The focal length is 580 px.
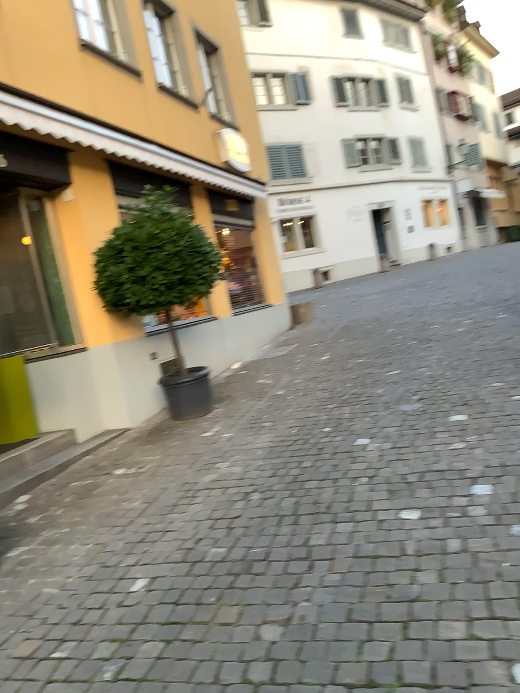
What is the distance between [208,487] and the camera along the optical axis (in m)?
3.84

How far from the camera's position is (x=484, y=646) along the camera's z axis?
1.90m

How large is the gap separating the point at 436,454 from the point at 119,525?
1.98 meters

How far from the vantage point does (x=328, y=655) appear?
6.62 ft

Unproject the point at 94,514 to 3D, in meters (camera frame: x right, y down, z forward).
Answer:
(-1.06, 1.13, 3.74)

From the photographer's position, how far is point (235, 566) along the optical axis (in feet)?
8.96

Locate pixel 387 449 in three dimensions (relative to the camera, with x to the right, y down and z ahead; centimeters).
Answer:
(86, 74, 385)

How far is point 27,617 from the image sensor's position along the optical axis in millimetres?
2676

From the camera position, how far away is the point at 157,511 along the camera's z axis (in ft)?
11.8

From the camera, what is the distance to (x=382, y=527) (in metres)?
2.81

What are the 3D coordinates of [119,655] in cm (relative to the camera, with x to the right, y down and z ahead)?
(-54, 123, 225)

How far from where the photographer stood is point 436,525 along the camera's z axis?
2717 millimetres

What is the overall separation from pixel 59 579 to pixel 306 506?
1.35 m

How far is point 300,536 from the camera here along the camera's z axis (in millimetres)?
2895

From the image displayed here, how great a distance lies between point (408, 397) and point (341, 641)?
3.07 metres
